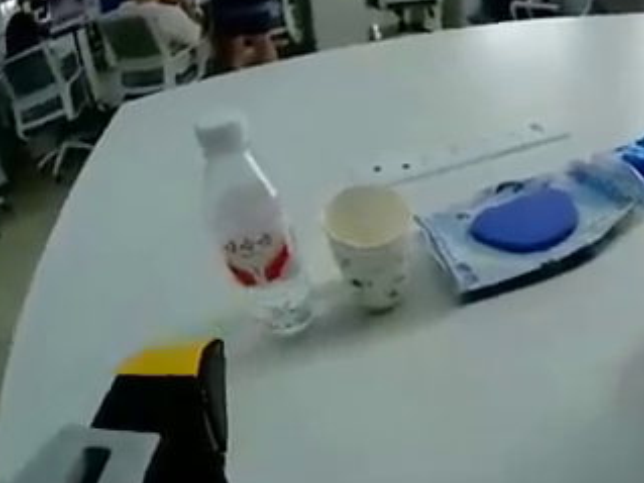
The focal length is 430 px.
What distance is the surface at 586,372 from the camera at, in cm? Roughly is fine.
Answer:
25 centimetres.
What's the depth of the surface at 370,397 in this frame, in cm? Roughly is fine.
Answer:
Looks like 28 centimetres.
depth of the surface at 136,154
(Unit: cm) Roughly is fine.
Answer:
68 centimetres or so.
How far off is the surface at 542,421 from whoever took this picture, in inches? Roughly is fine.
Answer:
About 9 inches from the camera.
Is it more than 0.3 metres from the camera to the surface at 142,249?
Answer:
Yes
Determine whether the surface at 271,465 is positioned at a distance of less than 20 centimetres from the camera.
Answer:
No
